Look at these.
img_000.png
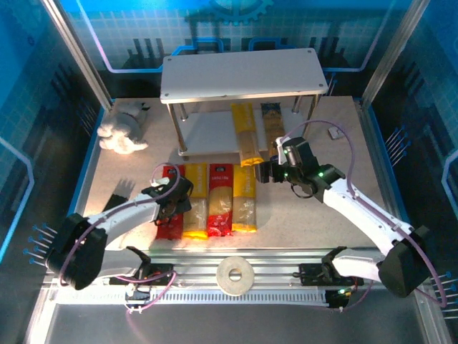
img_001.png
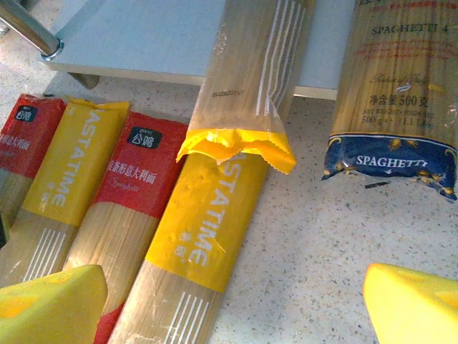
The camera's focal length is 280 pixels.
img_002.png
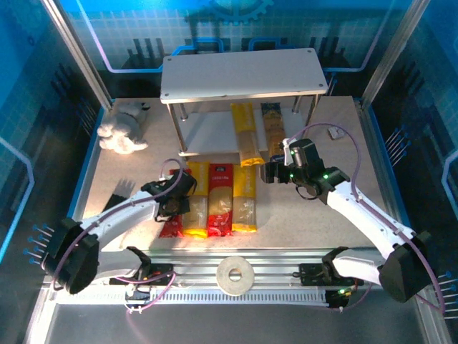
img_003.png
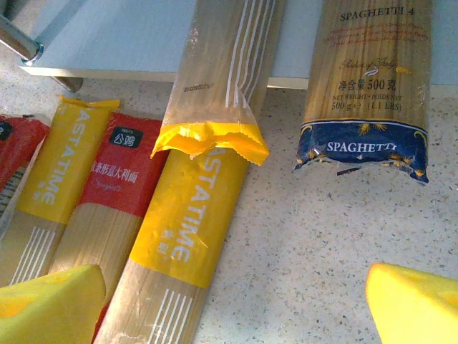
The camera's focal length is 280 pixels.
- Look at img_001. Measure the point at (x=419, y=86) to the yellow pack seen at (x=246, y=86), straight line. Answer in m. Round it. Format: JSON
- {"result_m": 0.11}
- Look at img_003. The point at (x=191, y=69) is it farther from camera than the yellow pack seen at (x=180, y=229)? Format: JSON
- {"result": false}
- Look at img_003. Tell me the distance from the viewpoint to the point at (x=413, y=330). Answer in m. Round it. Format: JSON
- {"result_m": 0.07}
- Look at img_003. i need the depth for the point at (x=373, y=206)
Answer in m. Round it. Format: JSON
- {"result_m": 0.24}
